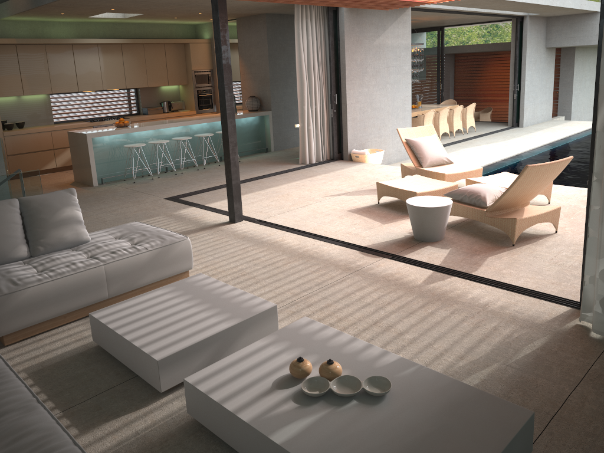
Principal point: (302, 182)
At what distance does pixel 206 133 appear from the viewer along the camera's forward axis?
33.5 ft

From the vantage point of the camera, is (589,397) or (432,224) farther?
(432,224)

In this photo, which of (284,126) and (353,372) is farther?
(284,126)

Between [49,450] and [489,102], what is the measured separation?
21.4m

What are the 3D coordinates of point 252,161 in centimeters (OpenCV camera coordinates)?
(-99, -42, 1044)

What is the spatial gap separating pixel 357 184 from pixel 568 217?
10.2 ft

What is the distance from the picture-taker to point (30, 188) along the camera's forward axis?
487cm

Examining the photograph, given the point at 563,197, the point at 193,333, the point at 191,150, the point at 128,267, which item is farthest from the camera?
the point at 191,150

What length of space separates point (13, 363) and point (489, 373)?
3.00m

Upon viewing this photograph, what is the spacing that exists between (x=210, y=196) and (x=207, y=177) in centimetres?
138

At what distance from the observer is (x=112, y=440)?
2640 millimetres

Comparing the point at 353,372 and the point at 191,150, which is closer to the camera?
the point at 353,372

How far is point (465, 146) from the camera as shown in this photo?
42.5 feet

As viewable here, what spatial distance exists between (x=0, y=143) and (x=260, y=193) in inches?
137

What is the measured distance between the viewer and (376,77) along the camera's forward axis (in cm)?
1046

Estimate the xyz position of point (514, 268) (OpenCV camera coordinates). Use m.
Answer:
(1.87, 0.75, 4.59)

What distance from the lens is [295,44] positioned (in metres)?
9.45

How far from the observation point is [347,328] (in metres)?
3.64

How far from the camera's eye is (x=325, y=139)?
1012cm

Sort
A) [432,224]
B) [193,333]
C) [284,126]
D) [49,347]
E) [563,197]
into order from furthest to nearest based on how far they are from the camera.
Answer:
[284,126]
[563,197]
[432,224]
[49,347]
[193,333]

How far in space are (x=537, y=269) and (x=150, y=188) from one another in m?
6.03

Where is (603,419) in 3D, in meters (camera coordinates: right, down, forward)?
(1.51, 1.19, 2.61)

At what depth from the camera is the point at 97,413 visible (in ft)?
9.36
